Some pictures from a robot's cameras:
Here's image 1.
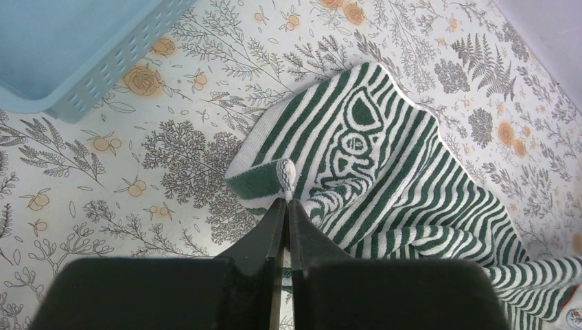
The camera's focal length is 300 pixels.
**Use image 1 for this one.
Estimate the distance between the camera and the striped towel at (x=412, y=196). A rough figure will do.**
360 mm

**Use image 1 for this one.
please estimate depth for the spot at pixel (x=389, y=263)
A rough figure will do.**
34 mm

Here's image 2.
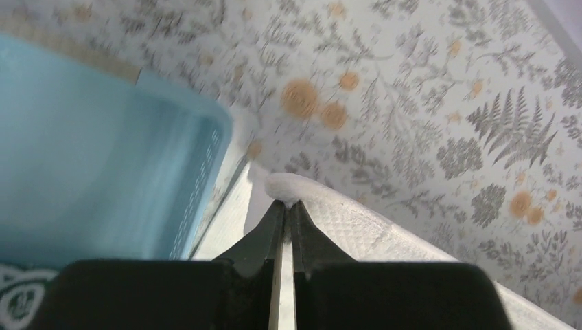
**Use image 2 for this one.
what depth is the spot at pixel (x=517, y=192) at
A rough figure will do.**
411 mm

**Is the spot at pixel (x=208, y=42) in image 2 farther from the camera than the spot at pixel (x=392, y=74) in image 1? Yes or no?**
No

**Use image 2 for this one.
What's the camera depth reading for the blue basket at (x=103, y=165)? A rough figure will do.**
259 mm

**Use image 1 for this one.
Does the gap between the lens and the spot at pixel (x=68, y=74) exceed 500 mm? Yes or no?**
No

